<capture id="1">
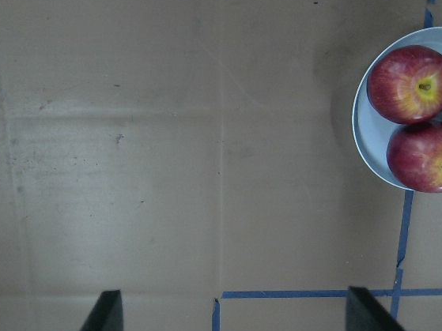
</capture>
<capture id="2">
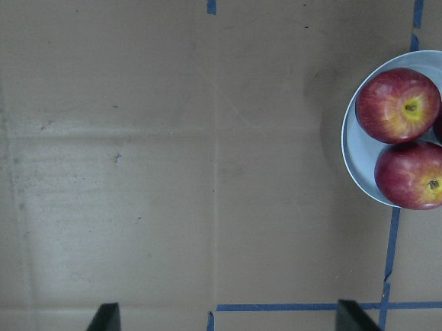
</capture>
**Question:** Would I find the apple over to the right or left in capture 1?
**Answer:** right

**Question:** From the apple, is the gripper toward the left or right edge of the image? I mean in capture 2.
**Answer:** left

